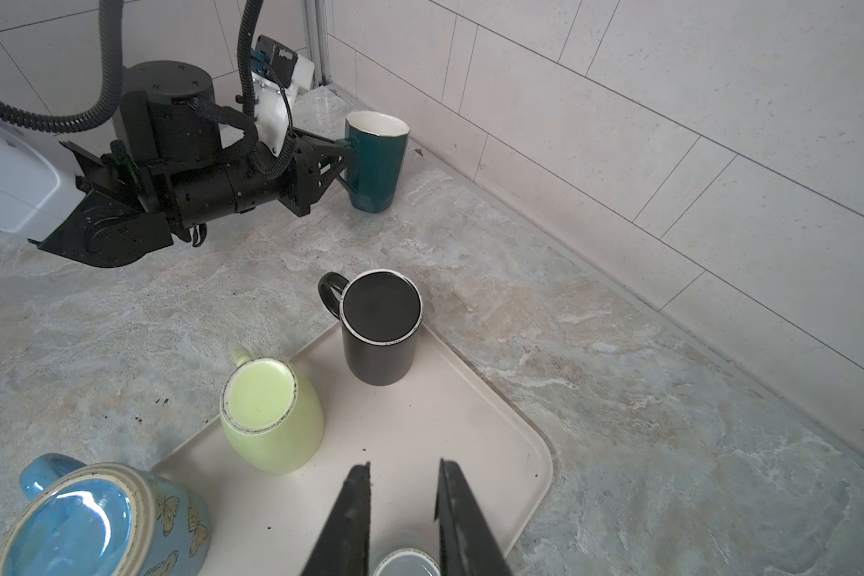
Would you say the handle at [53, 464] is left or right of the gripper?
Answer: Left
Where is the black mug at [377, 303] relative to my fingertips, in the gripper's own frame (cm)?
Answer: 2.2cm left, 8.9cm down, 23.9cm forward
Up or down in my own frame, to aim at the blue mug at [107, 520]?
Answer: Down
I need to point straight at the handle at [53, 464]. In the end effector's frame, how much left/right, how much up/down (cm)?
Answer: 24.6cm left, 13.8cm down
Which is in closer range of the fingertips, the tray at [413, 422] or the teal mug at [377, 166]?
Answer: The tray
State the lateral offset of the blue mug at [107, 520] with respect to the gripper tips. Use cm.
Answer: 18.3cm left
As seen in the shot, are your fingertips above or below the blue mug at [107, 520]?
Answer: Above
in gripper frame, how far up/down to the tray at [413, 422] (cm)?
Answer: 21.2cm down
